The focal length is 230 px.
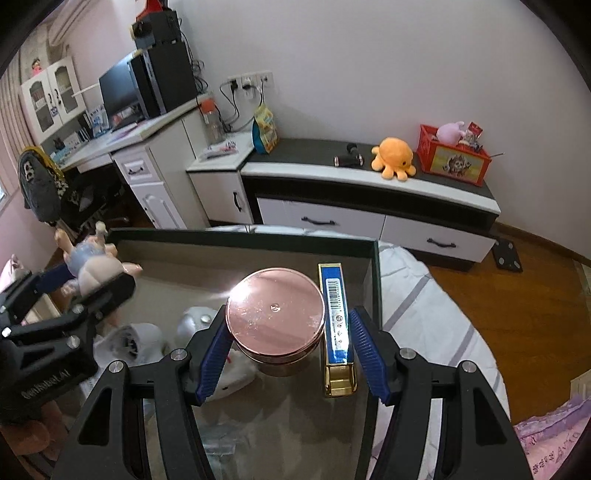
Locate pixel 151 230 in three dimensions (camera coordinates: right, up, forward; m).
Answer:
(-0.139, 0.022, 0.195)

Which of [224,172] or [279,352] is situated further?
[224,172]

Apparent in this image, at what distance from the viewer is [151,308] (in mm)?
199

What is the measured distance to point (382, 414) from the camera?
0.126 m

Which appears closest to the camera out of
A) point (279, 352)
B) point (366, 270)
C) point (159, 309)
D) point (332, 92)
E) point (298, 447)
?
point (279, 352)

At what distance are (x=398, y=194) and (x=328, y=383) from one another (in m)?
0.873

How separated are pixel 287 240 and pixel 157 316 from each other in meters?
0.151

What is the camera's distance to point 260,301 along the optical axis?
0.324 feet

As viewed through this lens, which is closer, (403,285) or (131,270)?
(131,270)

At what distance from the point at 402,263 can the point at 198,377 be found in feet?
0.669

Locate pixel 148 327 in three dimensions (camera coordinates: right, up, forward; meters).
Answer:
(-0.108, -0.056, 0.142)

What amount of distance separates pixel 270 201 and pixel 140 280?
2.820 feet

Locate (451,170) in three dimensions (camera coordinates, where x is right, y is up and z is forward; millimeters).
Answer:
(704, 363, 774)

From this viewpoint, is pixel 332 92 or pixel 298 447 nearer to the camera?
pixel 298 447

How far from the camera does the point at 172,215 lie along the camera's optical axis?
1.058m

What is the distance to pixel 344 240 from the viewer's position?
16.3 cm

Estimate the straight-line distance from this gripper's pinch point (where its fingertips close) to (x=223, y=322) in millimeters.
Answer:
47

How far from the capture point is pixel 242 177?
96.5 cm

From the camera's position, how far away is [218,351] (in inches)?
3.28

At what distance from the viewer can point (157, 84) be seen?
2.210 ft

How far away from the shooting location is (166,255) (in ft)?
0.702

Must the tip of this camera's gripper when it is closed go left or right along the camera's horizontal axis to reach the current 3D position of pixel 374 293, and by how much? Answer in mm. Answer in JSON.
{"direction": "right", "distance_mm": 54}

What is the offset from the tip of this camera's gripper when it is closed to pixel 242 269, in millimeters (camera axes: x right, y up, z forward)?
(-46, 22, 76)

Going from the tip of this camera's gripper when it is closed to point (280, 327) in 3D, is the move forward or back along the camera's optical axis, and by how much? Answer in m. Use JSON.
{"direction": "back", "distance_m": 0.039}

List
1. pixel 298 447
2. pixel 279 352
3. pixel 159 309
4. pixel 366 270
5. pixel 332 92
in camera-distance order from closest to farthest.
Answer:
pixel 279 352, pixel 298 447, pixel 366 270, pixel 159 309, pixel 332 92

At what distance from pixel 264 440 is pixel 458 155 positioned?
108.5 cm

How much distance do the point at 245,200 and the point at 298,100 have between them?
0.575 metres
